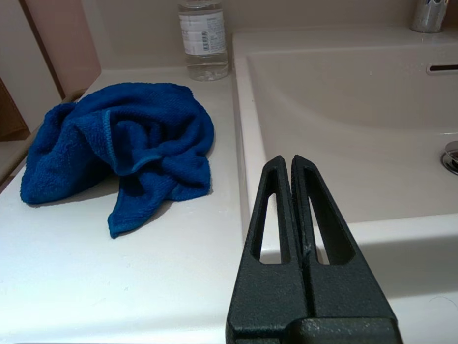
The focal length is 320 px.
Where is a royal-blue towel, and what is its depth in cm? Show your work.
Pixel: (122, 142)
Opposite edges: (20, 197), (212, 123)
Size in pixels = √((212 - 20)² + (197 - 123)²) = 206 px
Real size ≈ 17.6 cm
Distance = focal length · real size / size in pixels = 320 · 17.6 / 206 = 27.3 cm
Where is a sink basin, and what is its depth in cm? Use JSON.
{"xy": [386, 123], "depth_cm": 47.8}
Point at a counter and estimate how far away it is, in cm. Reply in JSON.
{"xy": [68, 275], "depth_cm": 20.9}
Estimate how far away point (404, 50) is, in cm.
44.4
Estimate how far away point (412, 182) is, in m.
0.39
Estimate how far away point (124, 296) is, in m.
0.20
